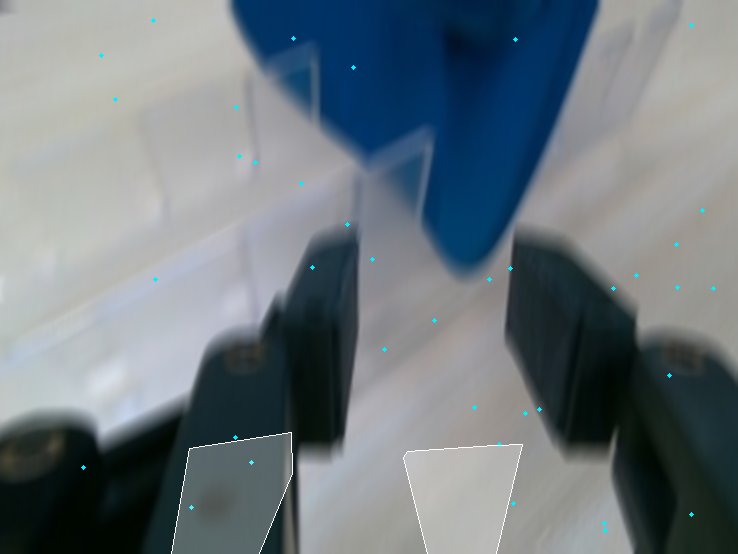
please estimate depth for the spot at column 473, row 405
Looks like 174 mm.
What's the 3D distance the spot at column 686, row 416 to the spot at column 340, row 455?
About 123 mm, straight-line.
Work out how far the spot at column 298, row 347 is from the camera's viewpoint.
The camera is 81 mm from the spot at column 298, row 347.
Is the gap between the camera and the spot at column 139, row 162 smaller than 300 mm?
yes
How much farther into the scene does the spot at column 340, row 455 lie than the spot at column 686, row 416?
By about 105 mm.
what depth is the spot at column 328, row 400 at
That's 83 mm.
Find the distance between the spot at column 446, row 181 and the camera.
Around 164 mm.
